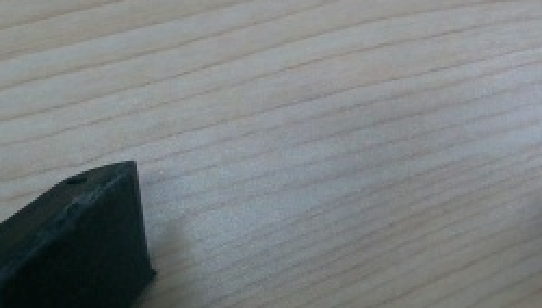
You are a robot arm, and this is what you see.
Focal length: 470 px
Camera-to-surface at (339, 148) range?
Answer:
approx. 4.3 inches
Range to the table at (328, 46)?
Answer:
approx. 4.8 inches
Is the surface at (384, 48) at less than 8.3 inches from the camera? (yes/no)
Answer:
yes
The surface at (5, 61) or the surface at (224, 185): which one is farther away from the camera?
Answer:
the surface at (5, 61)
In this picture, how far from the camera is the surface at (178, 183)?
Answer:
approx. 4.3 inches
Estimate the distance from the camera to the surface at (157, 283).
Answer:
approx. 4.0 inches
